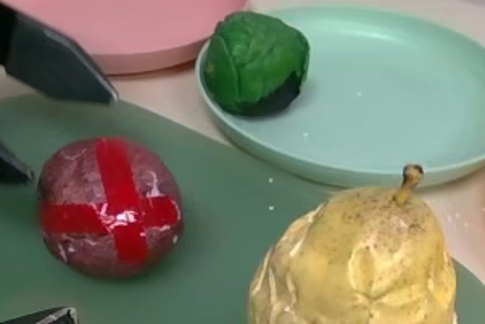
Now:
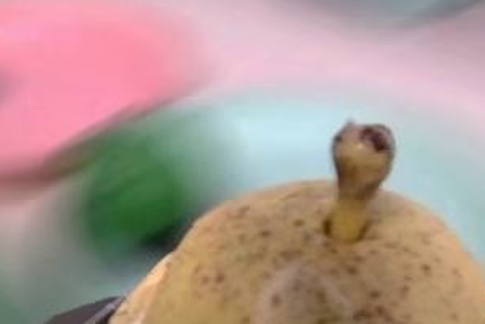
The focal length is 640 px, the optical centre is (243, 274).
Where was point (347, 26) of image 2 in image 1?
out of view
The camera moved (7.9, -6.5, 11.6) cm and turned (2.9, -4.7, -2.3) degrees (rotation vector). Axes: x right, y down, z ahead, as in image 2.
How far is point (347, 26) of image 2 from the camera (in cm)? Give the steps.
Match in image 1: out of view, so can't triangulate
Estimated depth: about 45.8 cm
